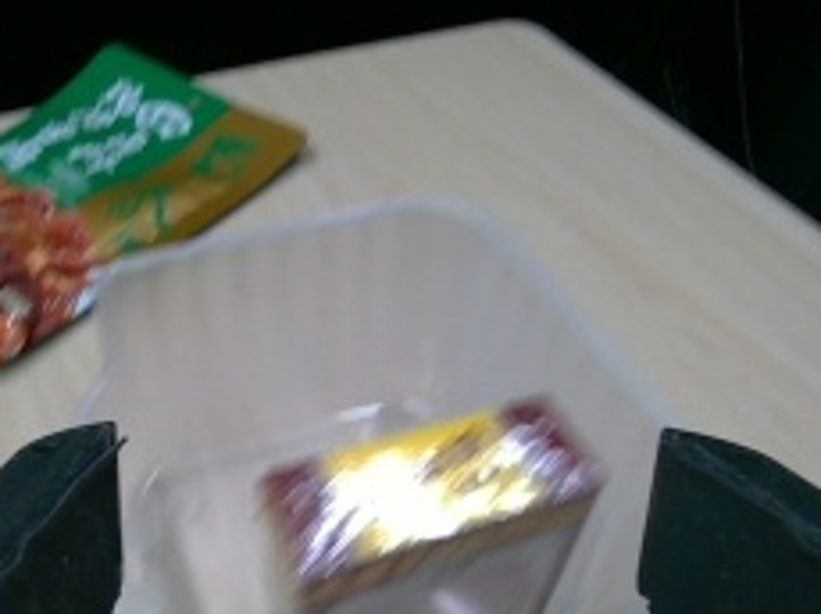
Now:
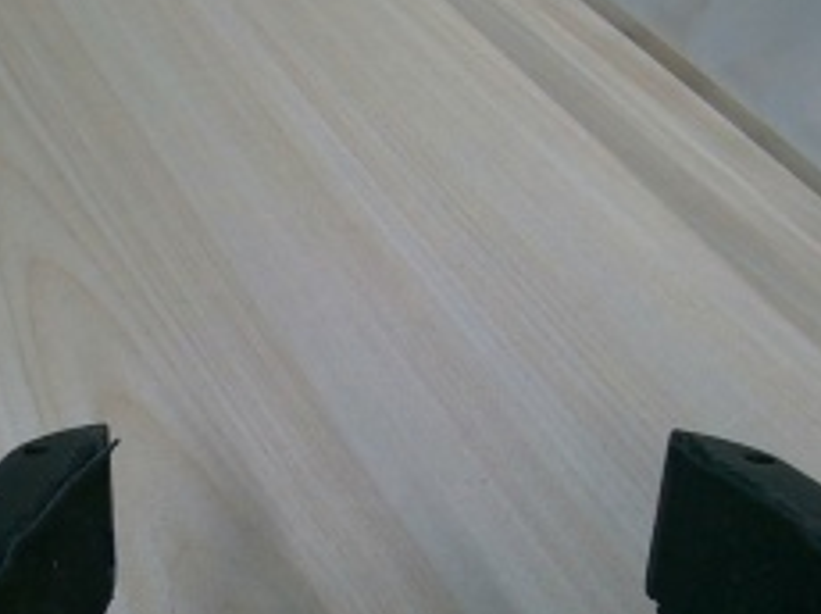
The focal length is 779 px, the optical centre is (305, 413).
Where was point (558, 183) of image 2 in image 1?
out of view
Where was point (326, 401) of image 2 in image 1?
out of view
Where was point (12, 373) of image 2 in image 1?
out of view
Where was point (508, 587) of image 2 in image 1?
out of view
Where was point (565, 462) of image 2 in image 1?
out of view
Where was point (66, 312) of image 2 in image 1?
out of view
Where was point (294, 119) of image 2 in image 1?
out of view
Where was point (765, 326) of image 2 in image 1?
out of view
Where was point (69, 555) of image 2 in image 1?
on the gripper
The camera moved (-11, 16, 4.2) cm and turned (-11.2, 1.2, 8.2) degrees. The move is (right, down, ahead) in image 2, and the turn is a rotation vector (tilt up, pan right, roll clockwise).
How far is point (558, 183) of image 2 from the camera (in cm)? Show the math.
Match in image 1: out of view, so can't triangulate
Depth by eye: about 17.9 cm
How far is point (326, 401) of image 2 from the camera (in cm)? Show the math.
Match in image 1: out of view, so can't triangulate
Depth by eye: about 15.5 cm
